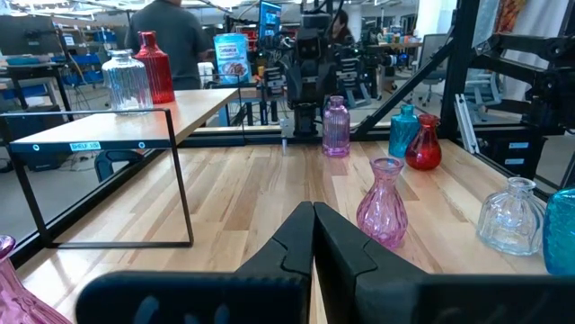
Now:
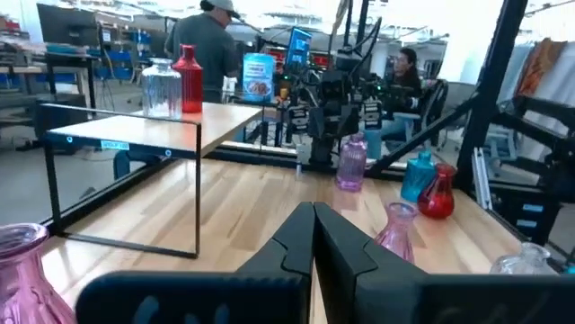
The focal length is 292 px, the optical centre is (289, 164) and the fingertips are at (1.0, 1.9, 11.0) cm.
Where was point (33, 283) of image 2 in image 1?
[14, 295]
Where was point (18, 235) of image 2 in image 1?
out of view
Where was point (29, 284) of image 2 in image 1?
[10, 297]
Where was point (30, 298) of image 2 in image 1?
[13, 311]
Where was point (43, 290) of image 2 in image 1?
[25, 300]
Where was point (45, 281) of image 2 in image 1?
[25, 289]
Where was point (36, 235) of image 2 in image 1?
[2, 245]
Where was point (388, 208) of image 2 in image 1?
[374, 165]
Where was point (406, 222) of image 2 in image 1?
[393, 176]
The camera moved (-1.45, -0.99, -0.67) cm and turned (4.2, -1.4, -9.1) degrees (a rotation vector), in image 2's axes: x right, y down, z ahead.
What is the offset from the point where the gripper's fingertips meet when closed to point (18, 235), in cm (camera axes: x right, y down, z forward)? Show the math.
Same point in image 1: out of view, so can't triangulate
Depth by eye ≈ 16.9 cm
Right of the camera ≈ -15.9 cm
Down from the camera ≈ 4.2 cm
From the fingertips = (right, down, depth) − fingertips = (-15.9, 4.2, 16.9) − (1.0, 1.9, 11.0) = (-16.9, 2.3, 5.9) cm
If I closed now, would that point be between the fingertips? no
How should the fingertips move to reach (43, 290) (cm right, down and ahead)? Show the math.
Same point in image 1: (25, 300)
Lens distortion: small
Without the rotation = (25, 300) rotated by (-4.2, 1.4, 9.1) degrees = (10, 279)
Disparity in x = 10 − 43 = -33 px
Pixels from centre = 10 − 289 = -279 px
Depth = (focal length × move right − pixels from centre × move ahead) ÷ disparity = (292 × (-1.45) − (-279) × (-0.67)) ÷ (-33) = (-423.4 − 186.93) ÷ (-33) = -610.33 ÷ (-33) = 18.5 cm
Right of the camera ≈ -15.8 cm
Down from the camera ≈ 8.1 cm
From the fingertips = (right, down, depth) − fingertips = (-15.8, 8.1, 18.5) − (1.0, 1.9, 11.0) = (-16.8, 6.2, 7.5) cm
If I closed now, would that point be between the fingertips? no
